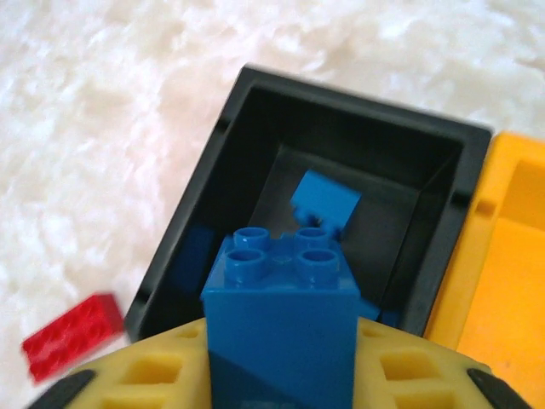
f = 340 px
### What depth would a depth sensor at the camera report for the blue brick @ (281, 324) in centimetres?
6.9

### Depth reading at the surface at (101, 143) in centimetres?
27.4

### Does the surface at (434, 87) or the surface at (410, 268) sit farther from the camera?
surface at (434, 87)

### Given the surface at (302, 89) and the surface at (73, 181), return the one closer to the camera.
surface at (302, 89)

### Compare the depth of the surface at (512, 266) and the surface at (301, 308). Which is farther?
surface at (512, 266)

